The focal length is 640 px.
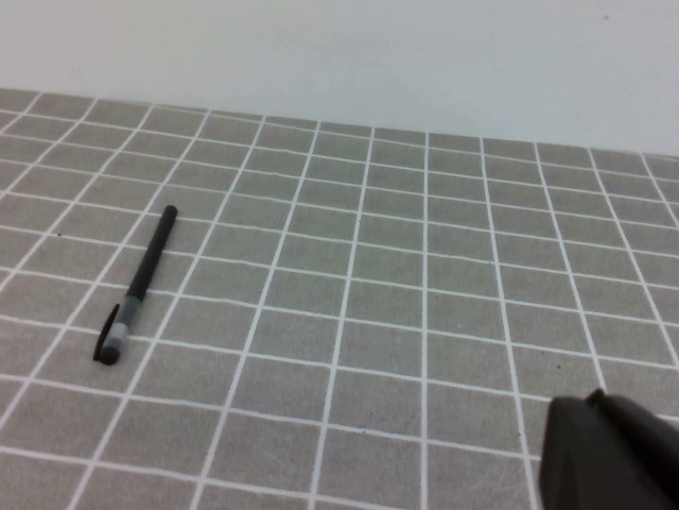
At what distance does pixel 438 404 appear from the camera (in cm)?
32.9

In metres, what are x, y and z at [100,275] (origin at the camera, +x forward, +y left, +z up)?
(0.383, 0.140, -0.004)

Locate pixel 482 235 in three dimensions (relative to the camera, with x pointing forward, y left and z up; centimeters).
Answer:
(45.3, -10.2, 2.4)

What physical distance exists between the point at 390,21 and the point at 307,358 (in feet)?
0.982

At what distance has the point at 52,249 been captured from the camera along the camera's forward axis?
1.307 ft

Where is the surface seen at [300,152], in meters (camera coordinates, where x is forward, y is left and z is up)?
(0.525, 0.030, 0.095)

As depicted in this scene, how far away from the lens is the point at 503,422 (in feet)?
1.062

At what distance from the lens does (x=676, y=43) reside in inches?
19.96

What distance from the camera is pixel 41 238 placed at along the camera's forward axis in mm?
406

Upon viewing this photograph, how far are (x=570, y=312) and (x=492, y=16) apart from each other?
0.248 metres

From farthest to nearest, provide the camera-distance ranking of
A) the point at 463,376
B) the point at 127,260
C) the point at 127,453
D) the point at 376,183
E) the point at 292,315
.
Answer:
the point at 376,183
the point at 127,260
the point at 292,315
the point at 463,376
the point at 127,453

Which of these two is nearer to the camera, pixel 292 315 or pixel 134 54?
pixel 292 315

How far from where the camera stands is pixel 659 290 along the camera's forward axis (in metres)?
0.422

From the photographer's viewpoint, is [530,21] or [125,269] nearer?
[125,269]

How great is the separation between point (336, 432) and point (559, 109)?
372mm

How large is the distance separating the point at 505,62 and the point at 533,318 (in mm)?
240

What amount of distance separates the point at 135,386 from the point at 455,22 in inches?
14.47

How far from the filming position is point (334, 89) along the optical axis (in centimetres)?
54.9

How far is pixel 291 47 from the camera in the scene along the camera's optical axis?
52.8 cm

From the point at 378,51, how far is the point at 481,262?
0.683ft

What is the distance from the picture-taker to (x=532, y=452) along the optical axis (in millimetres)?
311

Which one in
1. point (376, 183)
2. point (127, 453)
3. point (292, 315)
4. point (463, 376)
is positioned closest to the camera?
point (127, 453)

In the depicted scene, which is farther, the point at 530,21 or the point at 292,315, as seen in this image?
the point at 530,21
